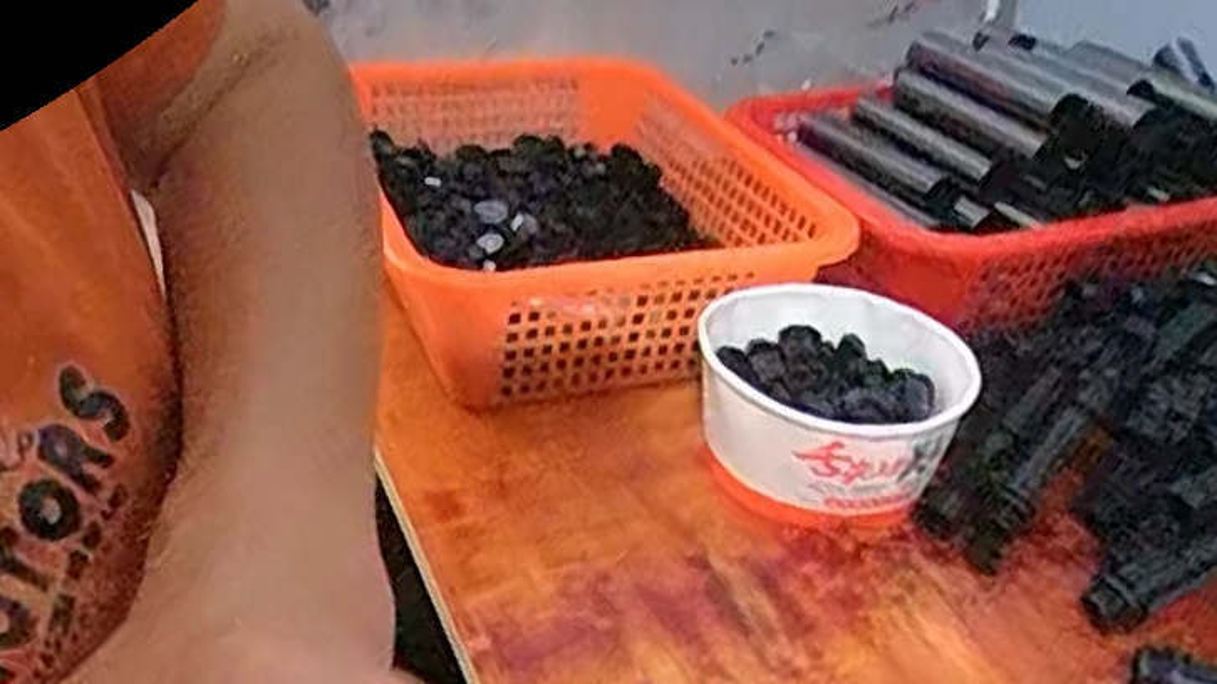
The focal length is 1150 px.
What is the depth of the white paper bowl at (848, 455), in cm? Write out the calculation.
Edge pixels: (701, 389), (981, 389)
Actual size: about 13.6 cm
Size in the image = 981 - 701 = 280 px
Distance = focal length * actual size / size in the image = 1150 * 13.6 / 280 = 55.9 cm
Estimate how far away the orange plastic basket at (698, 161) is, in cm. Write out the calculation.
Edge pixels: (382, 233), (859, 233)
Actual size: about 29.7 cm
Size in the image = 859 - 382 = 477 px
Distance = focal length * actual size / size in the image = 1150 * 29.7 / 477 = 71.6 cm
